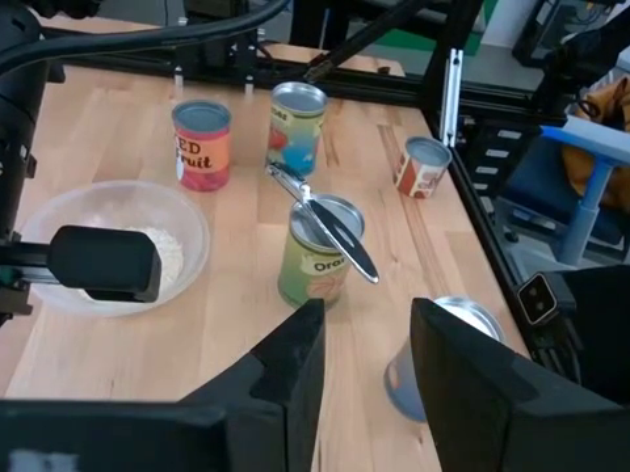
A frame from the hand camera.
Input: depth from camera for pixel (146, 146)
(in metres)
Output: The distance from the camera to pixel (146, 146) is 0.555 m.
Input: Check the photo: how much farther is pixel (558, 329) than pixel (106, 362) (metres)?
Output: The depth offset of pixel (558, 329) relative to pixel (106, 362) is 0.060 m.
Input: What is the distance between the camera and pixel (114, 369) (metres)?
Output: From the viewpoint of this photo, pixel (114, 369) is 0.354 m away.
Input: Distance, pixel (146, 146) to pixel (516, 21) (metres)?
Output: Pixel (146, 146) and pixel (516, 21) sit about 3.753 m from each other.
